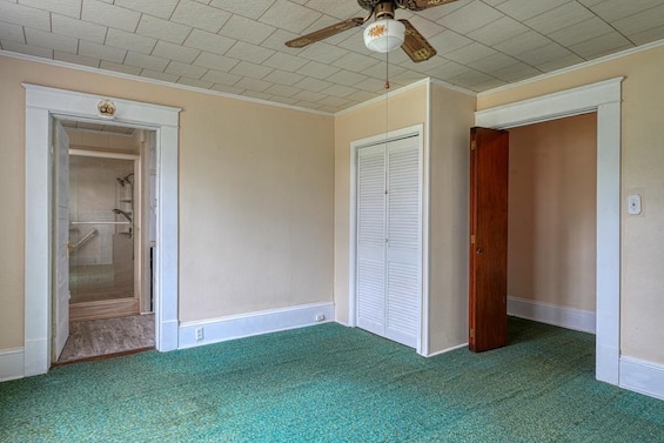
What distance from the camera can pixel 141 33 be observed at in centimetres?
263

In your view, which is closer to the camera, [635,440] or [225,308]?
[635,440]

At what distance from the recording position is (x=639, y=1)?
229 centimetres

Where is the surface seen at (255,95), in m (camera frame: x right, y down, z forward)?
(-0.79, -1.30, 4.03)

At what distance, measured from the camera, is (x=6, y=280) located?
2936mm

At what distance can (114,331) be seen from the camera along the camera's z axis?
4.21 meters

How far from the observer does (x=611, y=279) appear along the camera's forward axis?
120 inches

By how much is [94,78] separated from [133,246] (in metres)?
3.31

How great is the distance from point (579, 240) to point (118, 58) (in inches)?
196

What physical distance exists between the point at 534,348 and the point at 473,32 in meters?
2.91

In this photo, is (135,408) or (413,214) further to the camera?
(413,214)

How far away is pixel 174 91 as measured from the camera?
3668mm

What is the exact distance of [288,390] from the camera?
285cm

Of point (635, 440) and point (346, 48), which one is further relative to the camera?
point (346, 48)

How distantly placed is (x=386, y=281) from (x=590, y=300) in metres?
2.32

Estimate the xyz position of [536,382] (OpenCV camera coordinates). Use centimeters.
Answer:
(154, 122, 305)

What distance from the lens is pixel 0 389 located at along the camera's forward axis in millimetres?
2751

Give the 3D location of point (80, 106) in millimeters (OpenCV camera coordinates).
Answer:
(-2092, -957, 3202)

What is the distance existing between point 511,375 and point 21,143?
4240 mm

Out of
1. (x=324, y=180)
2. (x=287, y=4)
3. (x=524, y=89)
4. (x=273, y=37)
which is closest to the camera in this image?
(x=287, y=4)

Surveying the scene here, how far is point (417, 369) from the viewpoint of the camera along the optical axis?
3275mm

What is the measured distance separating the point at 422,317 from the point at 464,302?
52cm

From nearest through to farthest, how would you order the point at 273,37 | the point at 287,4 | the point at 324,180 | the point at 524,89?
the point at 287,4 < the point at 273,37 < the point at 524,89 < the point at 324,180
